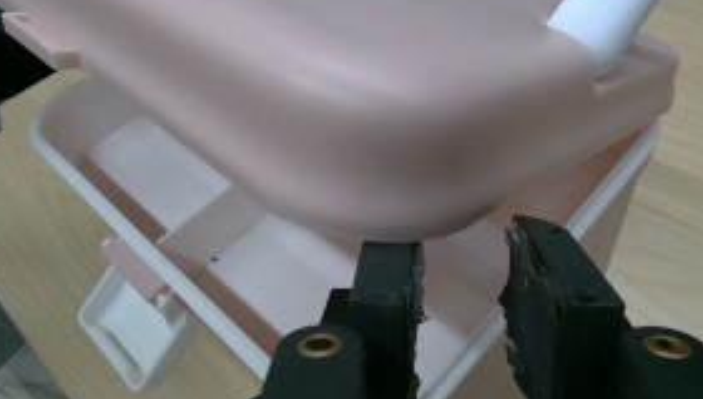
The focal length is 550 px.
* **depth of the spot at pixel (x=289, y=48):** 90 millimetres
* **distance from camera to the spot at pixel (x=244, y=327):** 190 millimetres
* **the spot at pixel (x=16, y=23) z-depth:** 177 millimetres
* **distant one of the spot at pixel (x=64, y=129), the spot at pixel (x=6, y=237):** the spot at pixel (x=6, y=237)
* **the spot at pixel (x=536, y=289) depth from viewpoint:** 81 millimetres
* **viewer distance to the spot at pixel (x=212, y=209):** 201 millimetres
